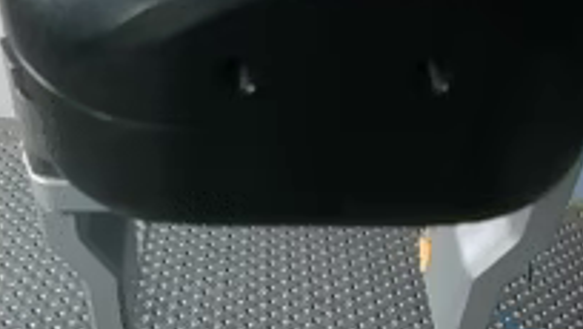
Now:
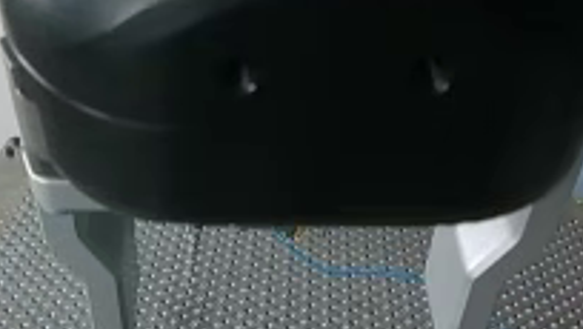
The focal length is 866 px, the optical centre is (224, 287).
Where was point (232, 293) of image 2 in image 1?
[187, 285]
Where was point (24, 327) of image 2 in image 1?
out of view
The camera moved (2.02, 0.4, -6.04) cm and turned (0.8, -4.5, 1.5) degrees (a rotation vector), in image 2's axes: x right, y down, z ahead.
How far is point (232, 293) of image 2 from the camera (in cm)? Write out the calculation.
Same point in image 1: (187, 285)
Lens distortion: small
With the camera's turn undone = (187, 285) rotated by (-0.8, 4.5, -1.5) degrees = (255, 297)
Shift in x = 255 − 232 = 23 px
Pixels from centre = 255 − 224 = 31 px
Depth = (focal length × move right − pixels from centre × move ahead) ÷ shift = (866 × 2.02 − 31 × (-6.04)) ÷ 23 = (1749.32 − (-187.24)) ÷ 23 = 1936.56 ÷ 23 = 84.2 cm
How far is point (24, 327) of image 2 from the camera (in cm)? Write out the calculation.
Same point in image 1: out of view, so can't triangulate
Estimated depth ≈ 78.0 cm
